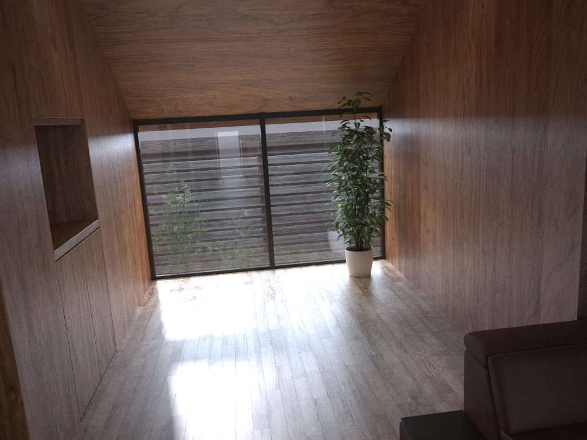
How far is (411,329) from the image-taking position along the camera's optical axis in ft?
11.6

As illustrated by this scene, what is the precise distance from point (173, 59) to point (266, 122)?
1178 millimetres

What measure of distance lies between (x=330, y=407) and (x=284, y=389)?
12.5 inches

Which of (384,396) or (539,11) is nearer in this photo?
(539,11)

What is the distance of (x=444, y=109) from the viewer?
3539 mm

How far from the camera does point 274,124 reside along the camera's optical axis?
16.1 feet

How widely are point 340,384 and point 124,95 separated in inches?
120

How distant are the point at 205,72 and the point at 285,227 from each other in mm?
1711

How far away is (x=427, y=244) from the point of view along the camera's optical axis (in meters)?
4.07

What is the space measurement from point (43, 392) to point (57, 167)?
1532mm

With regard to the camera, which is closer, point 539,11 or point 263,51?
point 539,11

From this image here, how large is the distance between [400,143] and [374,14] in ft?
3.85

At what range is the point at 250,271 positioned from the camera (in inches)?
202

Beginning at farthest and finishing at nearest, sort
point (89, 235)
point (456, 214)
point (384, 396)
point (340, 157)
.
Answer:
point (340, 157), point (456, 214), point (89, 235), point (384, 396)

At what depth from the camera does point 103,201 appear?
3456 millimetres

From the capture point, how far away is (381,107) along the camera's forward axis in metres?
4.99

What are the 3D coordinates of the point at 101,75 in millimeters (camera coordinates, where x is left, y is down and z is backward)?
(1452, -1067, -3688)

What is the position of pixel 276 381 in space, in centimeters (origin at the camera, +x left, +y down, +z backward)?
(15, 92, -294)

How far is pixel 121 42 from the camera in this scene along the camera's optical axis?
3746mm

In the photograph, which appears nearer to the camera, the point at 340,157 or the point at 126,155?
the point at 126,155

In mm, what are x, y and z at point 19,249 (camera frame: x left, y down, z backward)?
(1163, 109, -2091)

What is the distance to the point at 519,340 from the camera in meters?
2.04

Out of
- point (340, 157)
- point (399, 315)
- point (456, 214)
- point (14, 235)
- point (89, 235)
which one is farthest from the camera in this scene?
point (340, 157)
